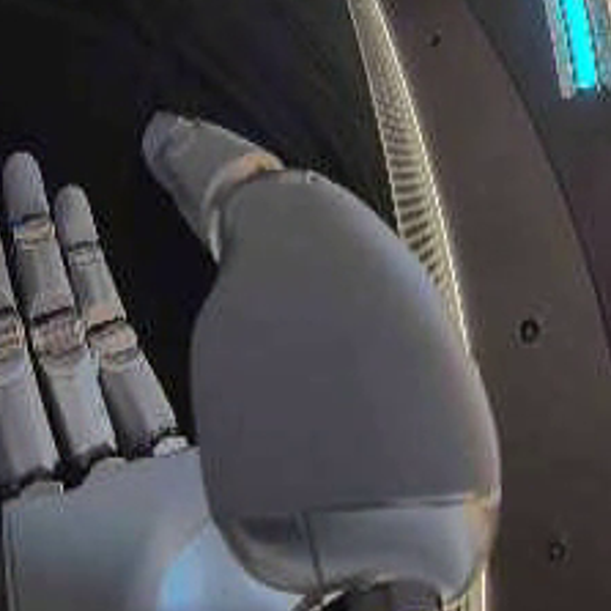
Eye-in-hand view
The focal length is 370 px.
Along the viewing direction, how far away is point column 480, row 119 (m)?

1.881 meters.

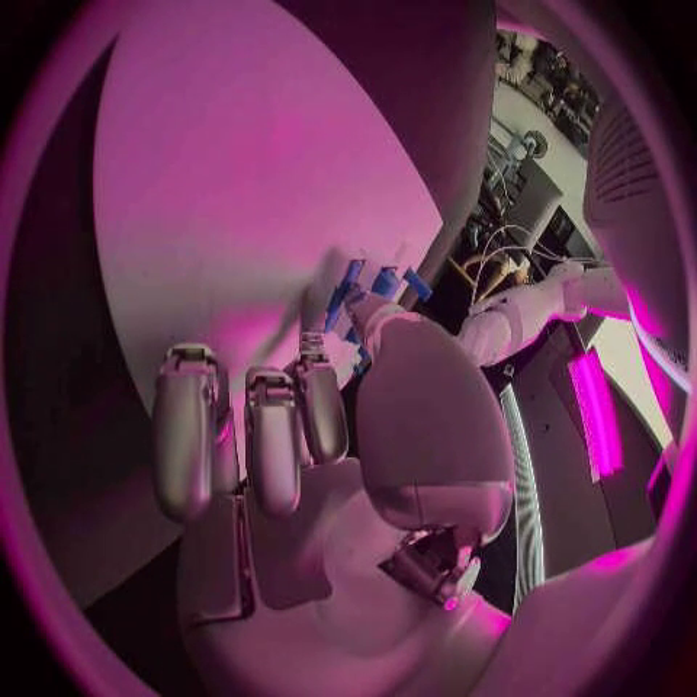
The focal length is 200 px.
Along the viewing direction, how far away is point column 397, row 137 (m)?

0.090 meters.

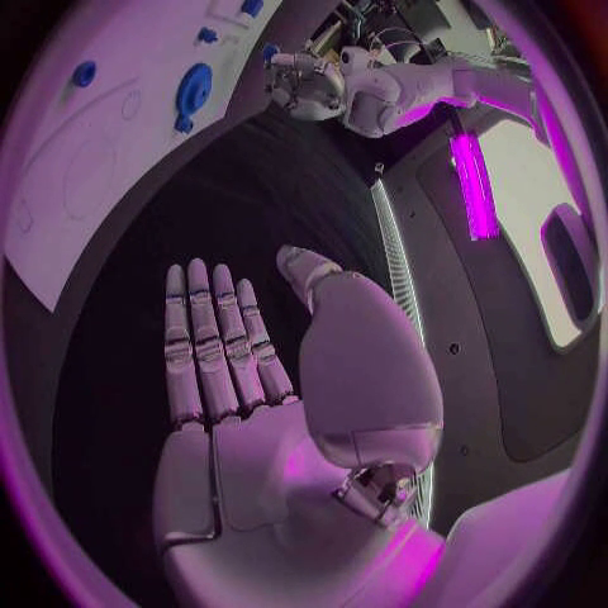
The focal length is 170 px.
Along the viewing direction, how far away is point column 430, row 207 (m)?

1.697 meters.

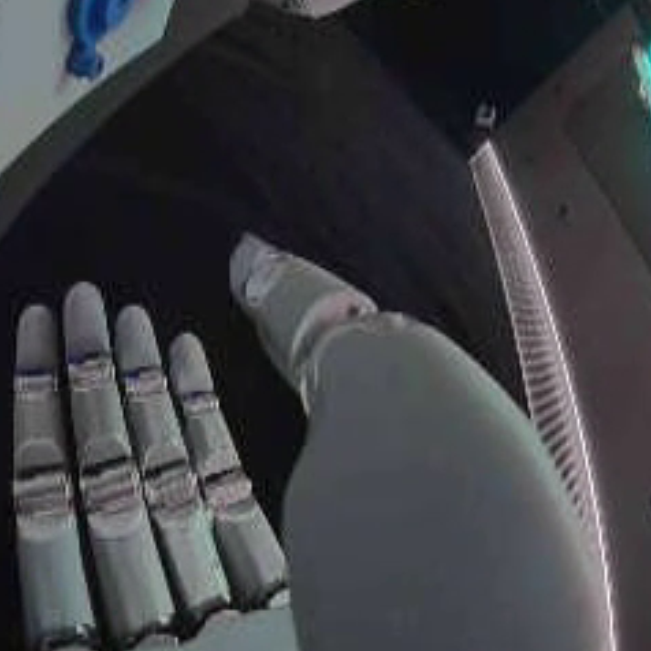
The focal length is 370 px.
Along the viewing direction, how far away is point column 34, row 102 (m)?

0.172 meters.

